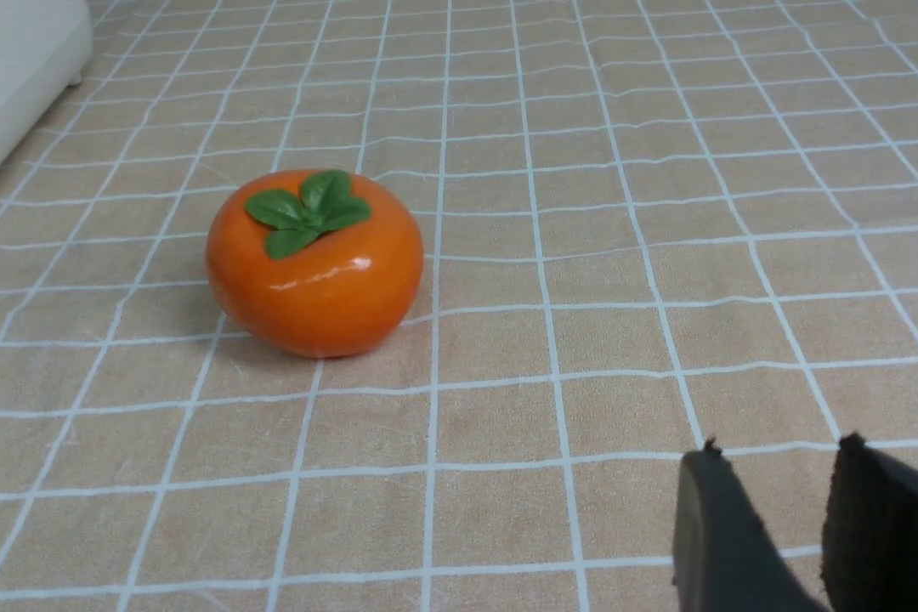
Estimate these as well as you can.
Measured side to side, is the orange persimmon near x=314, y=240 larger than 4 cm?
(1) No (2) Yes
2
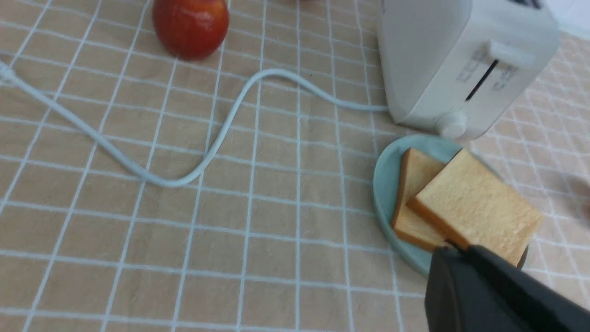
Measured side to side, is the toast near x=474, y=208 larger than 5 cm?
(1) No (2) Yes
2
